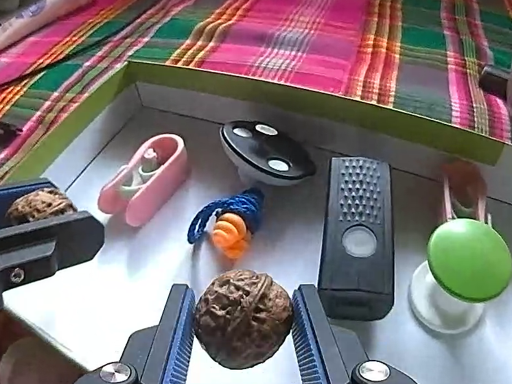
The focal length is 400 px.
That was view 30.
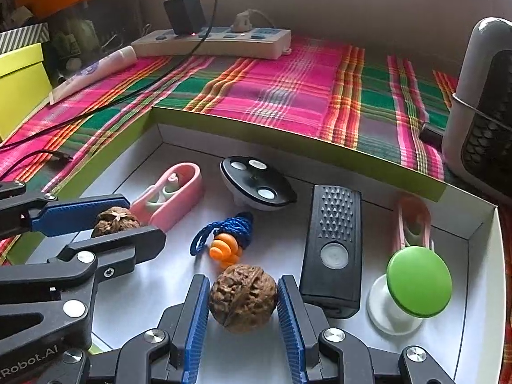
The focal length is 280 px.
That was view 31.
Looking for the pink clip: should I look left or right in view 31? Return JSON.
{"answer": "left"}
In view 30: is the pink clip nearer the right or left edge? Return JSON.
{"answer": "left"}
